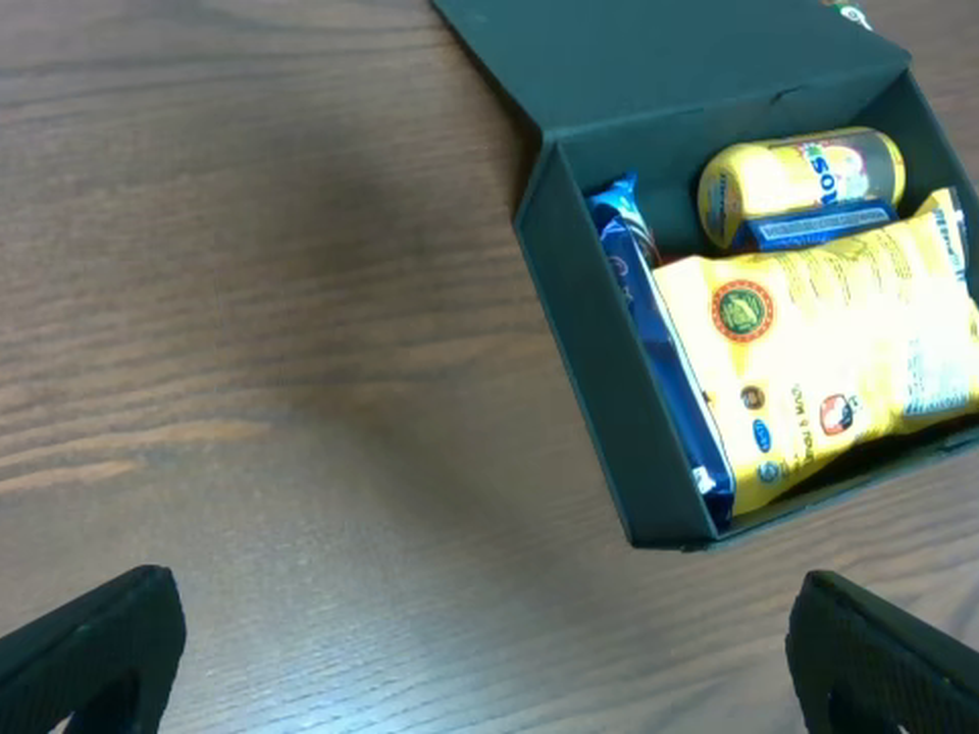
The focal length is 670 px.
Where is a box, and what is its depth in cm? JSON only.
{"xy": [645, 80], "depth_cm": 31.6}
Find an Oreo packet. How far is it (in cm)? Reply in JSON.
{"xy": [627, 241], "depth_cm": 29.2}
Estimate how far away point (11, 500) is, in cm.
29.1
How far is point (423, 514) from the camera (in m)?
0.316
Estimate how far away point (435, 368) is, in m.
0.335
